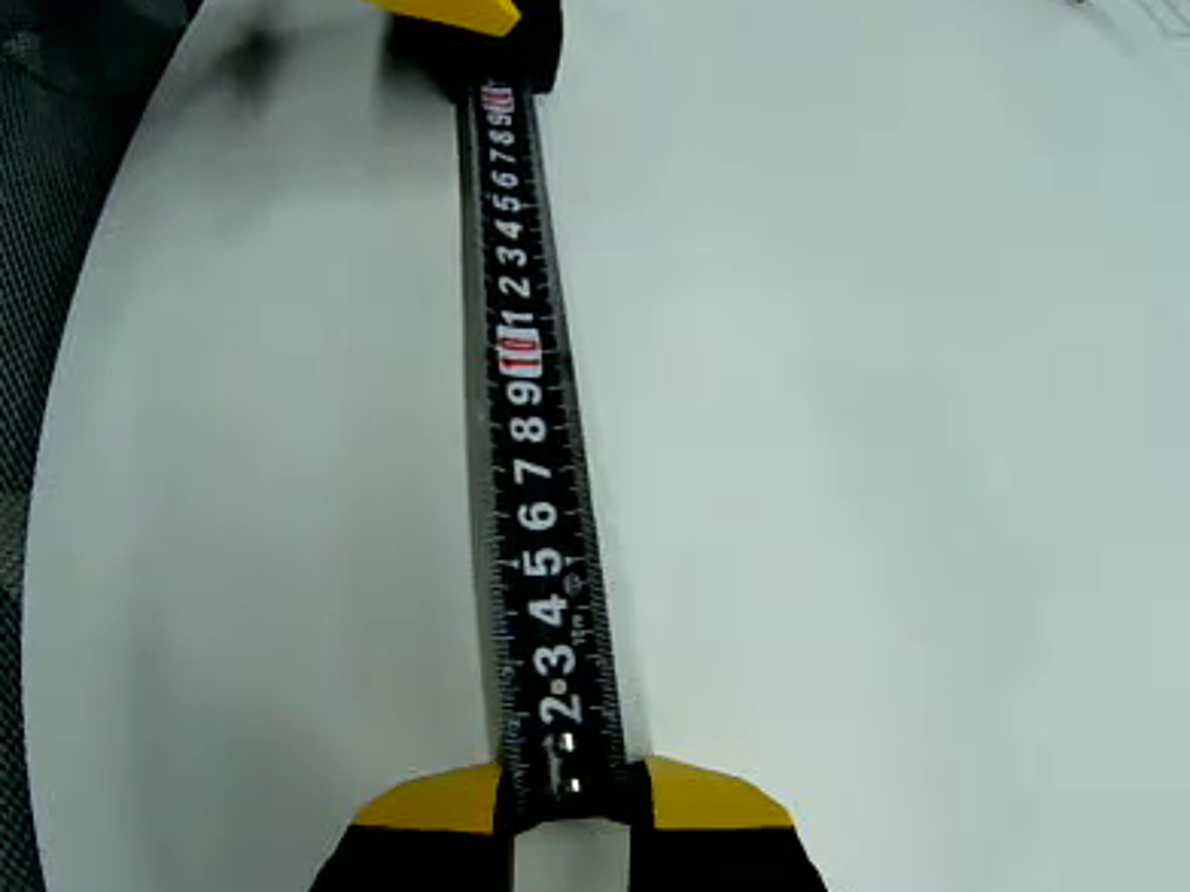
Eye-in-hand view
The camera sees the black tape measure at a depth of 10.7 cm.
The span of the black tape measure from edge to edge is 2.3 cm.
